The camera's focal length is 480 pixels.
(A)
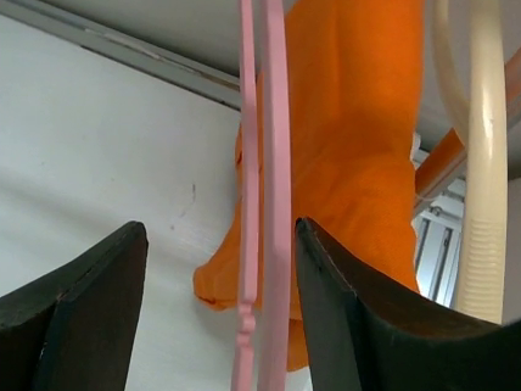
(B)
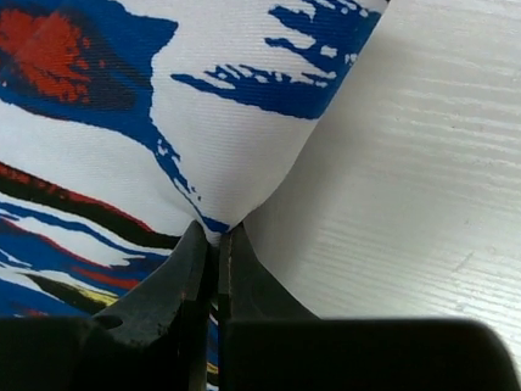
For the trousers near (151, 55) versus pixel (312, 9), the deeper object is the trousers near (151, 55).
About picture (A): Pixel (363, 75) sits 265 mm from the camera.
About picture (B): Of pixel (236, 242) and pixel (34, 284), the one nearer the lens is pixel (236, 242).
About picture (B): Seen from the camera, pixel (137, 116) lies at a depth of 146 mm.
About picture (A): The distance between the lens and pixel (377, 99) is 257 mm.
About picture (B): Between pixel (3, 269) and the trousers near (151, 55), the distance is 125 mm.
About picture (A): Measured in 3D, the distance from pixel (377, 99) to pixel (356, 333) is 202 mm.
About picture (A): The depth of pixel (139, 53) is 628 mm.
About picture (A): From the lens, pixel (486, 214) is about 152 mm away.
